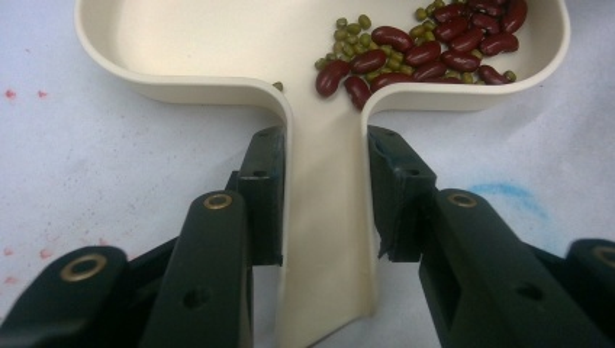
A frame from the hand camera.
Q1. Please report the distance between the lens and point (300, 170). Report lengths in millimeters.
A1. 107 millimeters

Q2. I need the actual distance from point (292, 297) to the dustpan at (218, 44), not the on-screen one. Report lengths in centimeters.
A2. 9.9 centimeters

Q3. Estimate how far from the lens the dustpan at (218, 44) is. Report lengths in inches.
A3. 4.9 inches

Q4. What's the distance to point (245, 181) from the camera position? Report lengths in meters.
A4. 0.070 meters

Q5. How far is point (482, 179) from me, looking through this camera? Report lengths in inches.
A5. 4.5 inches

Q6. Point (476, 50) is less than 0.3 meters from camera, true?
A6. yes

